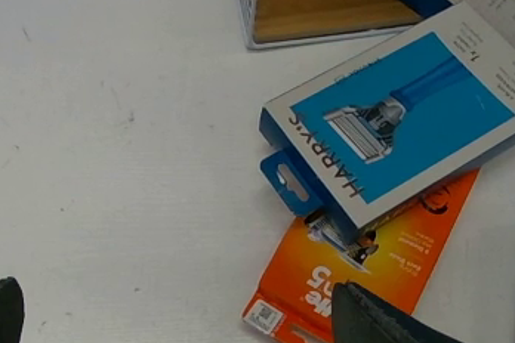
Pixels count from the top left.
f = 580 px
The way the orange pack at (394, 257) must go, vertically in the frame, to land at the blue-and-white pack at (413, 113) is up.
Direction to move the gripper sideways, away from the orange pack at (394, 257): left.
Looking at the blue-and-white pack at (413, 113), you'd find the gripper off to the left in this shot.
